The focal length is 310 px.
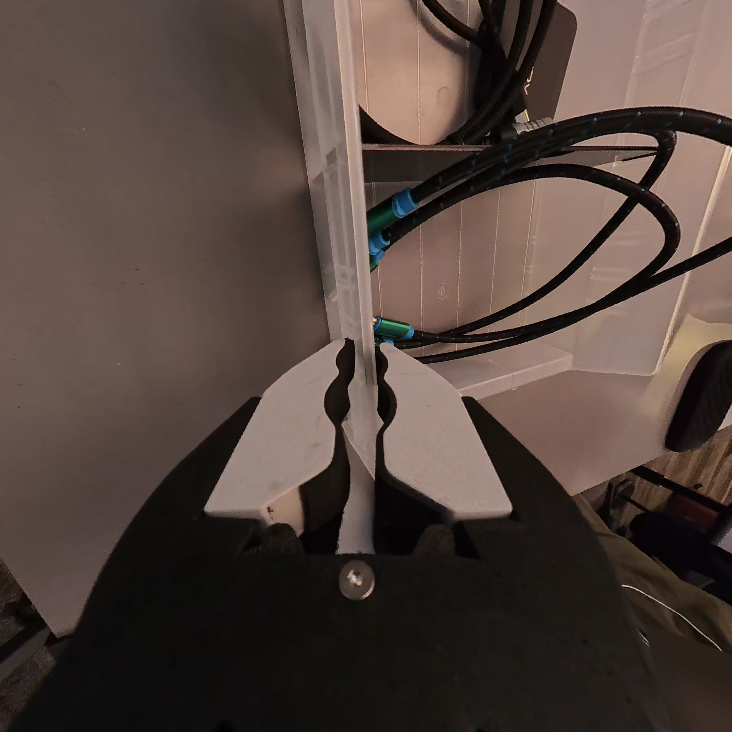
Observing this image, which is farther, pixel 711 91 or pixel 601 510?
pixel 601 510

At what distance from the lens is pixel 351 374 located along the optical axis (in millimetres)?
119

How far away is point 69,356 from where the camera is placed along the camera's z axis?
0.16m

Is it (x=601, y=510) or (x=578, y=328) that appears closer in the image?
(x=578, y=328)

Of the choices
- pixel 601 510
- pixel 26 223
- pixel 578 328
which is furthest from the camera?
pixel 601 510

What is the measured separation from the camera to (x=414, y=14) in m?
0.17

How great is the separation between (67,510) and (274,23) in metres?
0.29

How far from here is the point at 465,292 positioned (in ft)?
0.82

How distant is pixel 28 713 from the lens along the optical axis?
0.135ft

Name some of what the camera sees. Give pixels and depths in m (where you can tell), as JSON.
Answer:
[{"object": "switch", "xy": [550, 51], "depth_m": 0.198}, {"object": "pale tabletop", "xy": [138, 198], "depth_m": 0.154}, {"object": "black braided HDMI cables", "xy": [604, 178]}, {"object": "thin white wire", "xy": [677, 613]}]

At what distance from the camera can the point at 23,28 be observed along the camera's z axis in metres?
0.12

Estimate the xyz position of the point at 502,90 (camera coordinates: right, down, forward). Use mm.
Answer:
(81, -164, 183)

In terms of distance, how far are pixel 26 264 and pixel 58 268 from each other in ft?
0.04

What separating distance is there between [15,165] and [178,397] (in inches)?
5.01

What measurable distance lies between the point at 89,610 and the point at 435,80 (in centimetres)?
27.0

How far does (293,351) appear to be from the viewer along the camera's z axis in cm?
21.1

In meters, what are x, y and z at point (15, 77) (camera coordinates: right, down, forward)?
(-0.144, -0.118, 0.126)

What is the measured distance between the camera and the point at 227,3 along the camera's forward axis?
14.2cm
